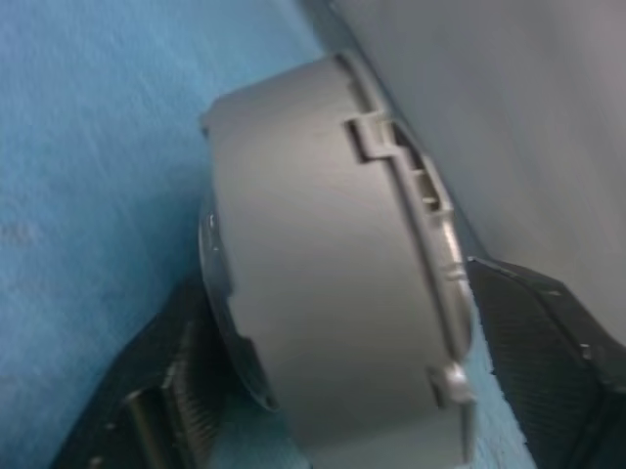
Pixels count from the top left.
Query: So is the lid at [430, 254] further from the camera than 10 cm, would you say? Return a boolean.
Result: False
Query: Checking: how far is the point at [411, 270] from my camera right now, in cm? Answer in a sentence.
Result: From the look of it, the point at [411, 270] is 6.5 cm from the camera.
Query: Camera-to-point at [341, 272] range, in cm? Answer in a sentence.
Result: The point at [341, 272] is at a depth of 6.5 cm.
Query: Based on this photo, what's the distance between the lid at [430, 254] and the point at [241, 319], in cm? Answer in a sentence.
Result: Measured in 3D, the distance from the lid at [430, 254] to the point at [241, 319] is 3.4 cm.
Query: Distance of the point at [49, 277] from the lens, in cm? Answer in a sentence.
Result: The estimated depth of the point at [49, 277] from the camera is 8.2 cm.
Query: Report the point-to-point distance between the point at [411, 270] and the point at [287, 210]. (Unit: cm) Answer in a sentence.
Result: The actual distance between the point at [411, 270] and the point at [287, 210] is close to 2.4 cm.
